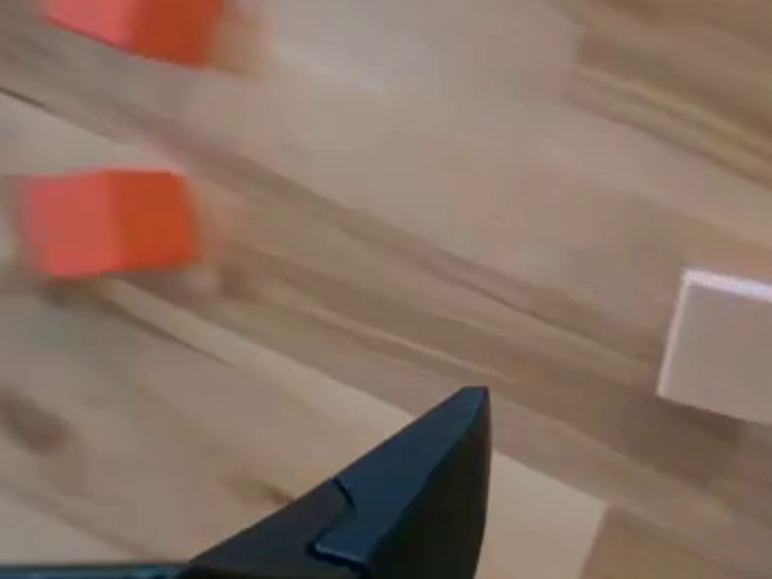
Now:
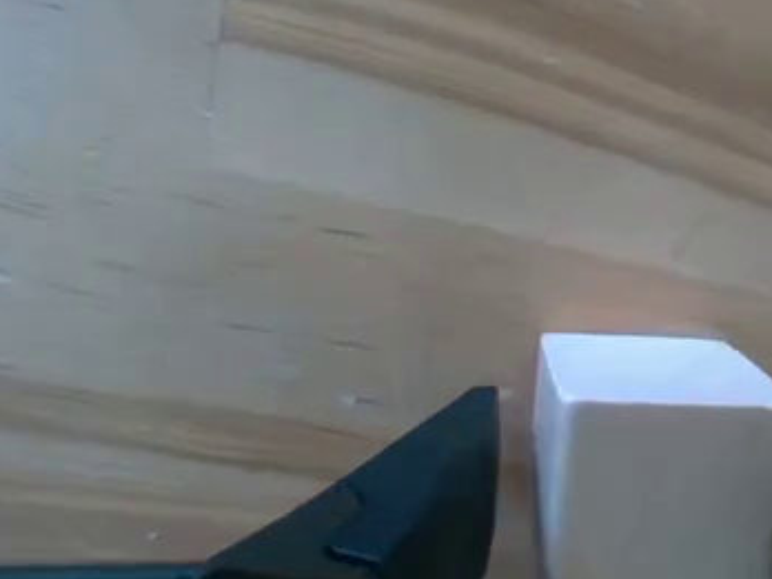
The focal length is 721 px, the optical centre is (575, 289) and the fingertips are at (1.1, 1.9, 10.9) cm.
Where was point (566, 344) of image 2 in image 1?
[700, 278]
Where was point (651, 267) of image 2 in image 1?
[763, 245]
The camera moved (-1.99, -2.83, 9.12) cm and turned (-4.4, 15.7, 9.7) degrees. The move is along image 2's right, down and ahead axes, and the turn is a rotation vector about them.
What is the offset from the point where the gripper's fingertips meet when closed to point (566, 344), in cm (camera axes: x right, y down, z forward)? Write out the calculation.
Same point in image 1: (700, 278)
Lens distortion: small
Corrected for the turn = (700, 278) rotated by (4.4, -15.7, -9.7) degrees = (494, 219)
Parallax in y = 219 - 344 = -125 px
Pixels from centre = 219 - 289 = -70 px
Depth = (focal length * move down - pixels from centre * move ahead) / parallax = (721 * (-2.83) - (-70) * 9.12) / (-125) = (-2040.43 - (-638.4)) / (-125) = -1402.03 / (-125) = 11.2 cm
Right of the camera = (x - centre x) * depth / focal length = (566 - 575) * 11.2 / 721 = -0.1 cm
Down from the camera = (y - centre y) * depth / focal length = (344 - 289) * 11.2 / 721 = 0.9 cm
Offset = (right, down, depth) - fingertips = (-0.1, 0.9, 11.2) - (1.1, 1.9, 10.9) = (-1.2, -1.0, 0.3) cm
Between the fingers? maybe
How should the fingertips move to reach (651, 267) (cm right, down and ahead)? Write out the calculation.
Same point in image 1: (763, 245)
Lens distortion: small
Corrected for the turn = (763, 245) rotated by (4.4, -15.7, -9.7) degrees = (548, 177)
Parallax in x = 548 - 651 = -103 px
Pixels from centre = 548 - 575 = -27 px
Depth = (focal length * move right - pixels from centre * move ahead) / parallax = (721 * (-1.99) - (-27) * 9.12) / (-103) = (-1434.79 - (-246.24)) / (-103) = -1188.55 / (-103) = 11.5 cm
Right of the camera = (x - centre x) * depth / focal length = (651 - 575) * 11.5 / 721 = 1.2 cm
Down from the camera = (y - centre y) * depth / focal length = (267 - 289) * 11.5 / 721 = -0.4 cm
Offset = (right, down, depth) - fingertips = (1.2, -0.4, 11.5) - (1.1, 1.9, 10.9) = (0.1, -2.3, 0.6) cm
Between the fingers? no
